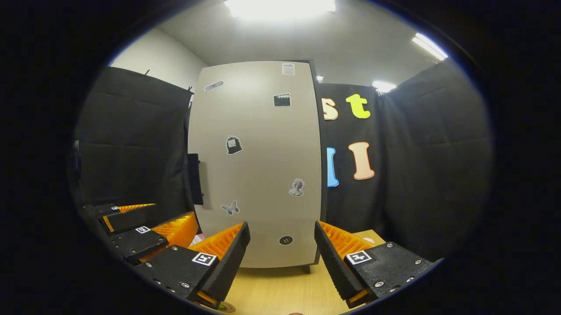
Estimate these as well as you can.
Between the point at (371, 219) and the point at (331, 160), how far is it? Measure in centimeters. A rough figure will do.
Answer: 57 centimetres
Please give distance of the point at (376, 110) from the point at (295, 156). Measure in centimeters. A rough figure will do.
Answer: 100 centimetres
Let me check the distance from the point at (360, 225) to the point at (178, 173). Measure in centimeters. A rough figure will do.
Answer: 136 centimetres
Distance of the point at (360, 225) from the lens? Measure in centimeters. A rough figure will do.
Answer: 77 centimetres
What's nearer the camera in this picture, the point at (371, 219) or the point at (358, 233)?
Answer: the point at (358, 233)
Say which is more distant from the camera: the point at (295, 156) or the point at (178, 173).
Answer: the point at (178, 173)
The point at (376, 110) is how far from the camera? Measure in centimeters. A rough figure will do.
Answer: 86 centimetres
